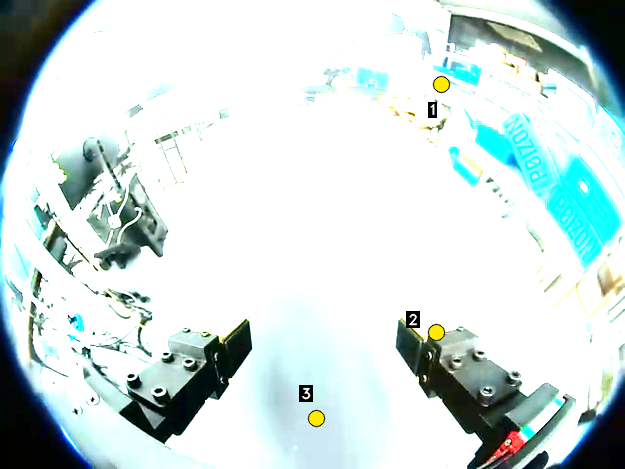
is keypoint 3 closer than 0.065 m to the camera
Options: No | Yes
No
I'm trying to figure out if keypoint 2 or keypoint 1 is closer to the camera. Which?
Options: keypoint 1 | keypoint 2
keypoint 2
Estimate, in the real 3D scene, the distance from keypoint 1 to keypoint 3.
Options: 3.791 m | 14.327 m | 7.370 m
3.791 m
